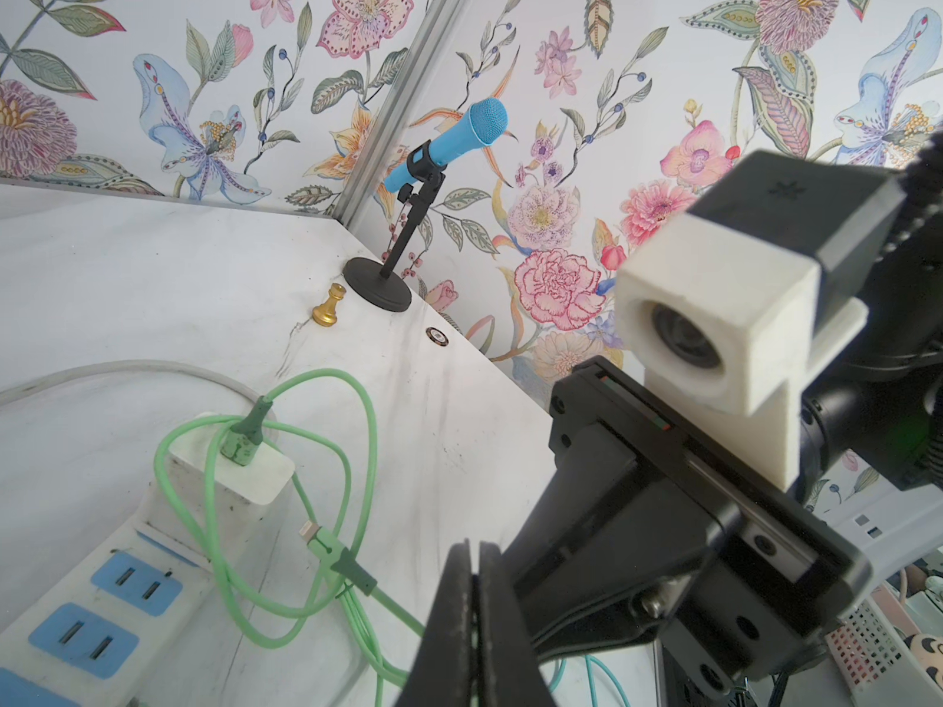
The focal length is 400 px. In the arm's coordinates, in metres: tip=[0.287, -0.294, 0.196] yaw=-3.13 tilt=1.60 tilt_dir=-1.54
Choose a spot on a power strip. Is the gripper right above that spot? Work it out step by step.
Power strip: pixel (76, 654)
Where the gripper would land: (477, 569)
Offset right in the picture ≈ -0.085 m
Offset up in the picture ≈ 0.028 m (as if seen from straight overhead; perspective puts the point's pixel below the landing spot)
Picture right, in the arm's axes = (cos(yaw), sin(yaw)) = (cos(-3.13), sin(-3.13)) = (-1.000, -0.012)
Picture up, in the arm's axes = (-sin(yaw), cos(yaw)) = (0.012, -1.000)
Move = offset right * picture right + offset up * picture up = -0.085 * (-1.000, -0.012) + 0.028 * (0.012, -1.000) = (0.085, -0.027) m
New position = tip + move = (0.287, -0.294) + (0.085, -0.027) = (0.372, -0.321) m
Distance to move = sqrt(0.085^2 + (-0.027)^2) = 0.089 m
Lined up (within 0.02 m)? 0.089 >= 0.02, so no
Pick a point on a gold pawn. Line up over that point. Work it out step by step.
Gold pawn: pixel (327, 310)
Where the gripper would land: (477, 569)
Offset right in the picture ≈ -0.104 m
Offset up in the picture ≈ 0.372 m
Picture right, in the arm's axes = (cos(yaw), sin(yaw)) = (cos(-3.13), sin(-3.13)) = (-1.000, -0.012)
Picture up, in the arm's axes = (-sin(yaw), cos(yaw)) = (0.012, -1.000)
Move = offset right * picture right + offset up * picture up = -0.104 * (-1.000, -0.012) + 0.372 * (0.012, -1.000) = (0.108, -0.371) m
New position = tip + move = (0.287, -0.294) + (0.108, -0.371) = (0.395, -0.665) m
Distance to move = sqrt(0.108^2 + (-0.371)^2) = 0.386 m
Lined up before moving (within 0.02 m)? 0.386 >= 0.02, so no
